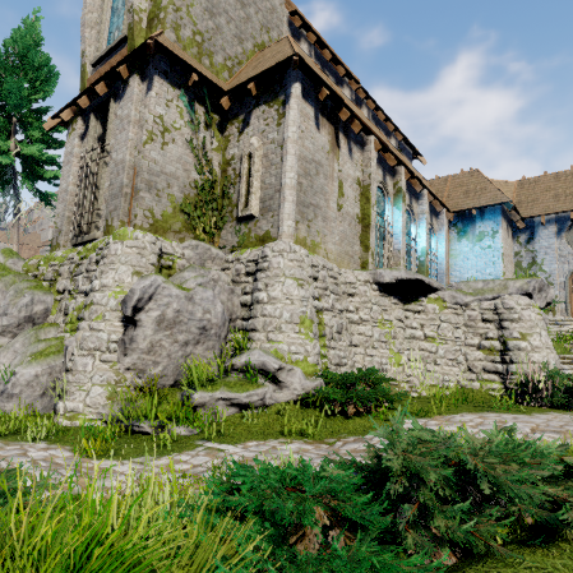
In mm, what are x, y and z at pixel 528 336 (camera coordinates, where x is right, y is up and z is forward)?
(7650, -1612, 13384)

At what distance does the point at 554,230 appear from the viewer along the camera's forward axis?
78.1 feet

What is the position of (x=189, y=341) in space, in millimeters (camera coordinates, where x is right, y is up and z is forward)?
(-2364, -1339, 9691)

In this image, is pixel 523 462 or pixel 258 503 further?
pixel 258 503

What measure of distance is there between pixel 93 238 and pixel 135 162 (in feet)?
9.18

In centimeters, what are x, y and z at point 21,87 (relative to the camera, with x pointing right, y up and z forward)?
(-1189, 885, 1788)

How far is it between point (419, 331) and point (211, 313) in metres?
8.01

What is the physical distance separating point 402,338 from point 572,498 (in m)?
10.7

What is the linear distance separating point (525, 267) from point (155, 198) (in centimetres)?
2161

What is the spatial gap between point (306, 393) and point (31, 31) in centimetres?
2258

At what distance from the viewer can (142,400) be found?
9.02 meters

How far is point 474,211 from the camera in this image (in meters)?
23.3

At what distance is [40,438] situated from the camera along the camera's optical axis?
23.5 feet

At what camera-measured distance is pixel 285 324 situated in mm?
10298

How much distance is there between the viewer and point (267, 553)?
3.09 metres

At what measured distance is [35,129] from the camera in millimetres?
18985

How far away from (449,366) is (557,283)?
1330 cm

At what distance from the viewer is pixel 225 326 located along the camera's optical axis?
10.5m

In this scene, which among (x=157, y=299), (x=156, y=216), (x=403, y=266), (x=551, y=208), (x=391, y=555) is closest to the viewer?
(x=391, y=555)

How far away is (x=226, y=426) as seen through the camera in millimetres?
7930

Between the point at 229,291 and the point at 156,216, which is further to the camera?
the point at 156,216

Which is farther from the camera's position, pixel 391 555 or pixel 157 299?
pixel 157 299

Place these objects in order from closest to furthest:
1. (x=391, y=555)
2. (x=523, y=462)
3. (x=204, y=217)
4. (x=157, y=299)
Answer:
1. (x=391, y=555)
2. (x=523, y=462)
3. (x=157, y=299)
4. (x=204, y=217)
